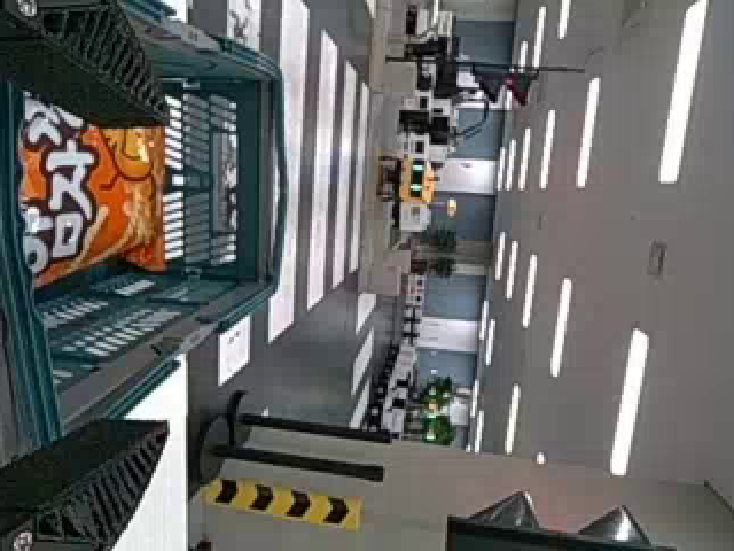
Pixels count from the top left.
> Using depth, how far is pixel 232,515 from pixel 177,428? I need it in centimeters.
217.4
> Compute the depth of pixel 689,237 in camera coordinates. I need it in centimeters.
335.7
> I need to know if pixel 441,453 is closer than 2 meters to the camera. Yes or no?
No
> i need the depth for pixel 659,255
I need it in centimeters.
372.9
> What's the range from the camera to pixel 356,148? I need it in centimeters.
557.7
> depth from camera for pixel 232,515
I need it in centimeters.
248.9
